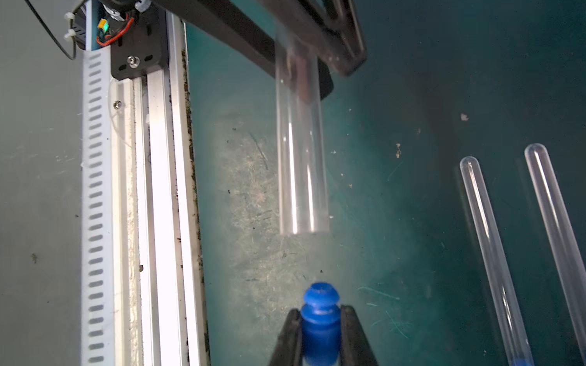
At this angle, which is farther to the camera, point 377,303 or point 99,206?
point 99,206

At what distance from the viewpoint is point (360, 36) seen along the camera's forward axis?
88mm

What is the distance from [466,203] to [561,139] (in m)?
0.087

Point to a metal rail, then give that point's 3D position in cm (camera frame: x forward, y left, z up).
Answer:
[152, 242], at (28.2, 14.2, -5.6)

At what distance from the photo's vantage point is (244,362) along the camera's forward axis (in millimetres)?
235

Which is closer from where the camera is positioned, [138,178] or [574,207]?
[574,207]

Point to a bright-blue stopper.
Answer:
(320, 323)

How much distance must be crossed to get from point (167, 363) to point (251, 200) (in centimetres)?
15.9

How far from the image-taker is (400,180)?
22.0cm

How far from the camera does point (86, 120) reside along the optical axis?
1.097 feet

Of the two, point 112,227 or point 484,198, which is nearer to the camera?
point 484,198

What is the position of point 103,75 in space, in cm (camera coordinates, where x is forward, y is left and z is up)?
(33.9, 23.0, 12.3)

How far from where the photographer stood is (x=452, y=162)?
210 mm

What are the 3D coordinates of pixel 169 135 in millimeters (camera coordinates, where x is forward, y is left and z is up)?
(299, 134, 49)

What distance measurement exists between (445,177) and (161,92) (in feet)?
1.013

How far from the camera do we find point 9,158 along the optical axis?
1.180 ft

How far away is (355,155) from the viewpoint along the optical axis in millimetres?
235

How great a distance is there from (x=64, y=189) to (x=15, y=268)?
9.7cm

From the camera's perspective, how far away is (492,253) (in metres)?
0.192
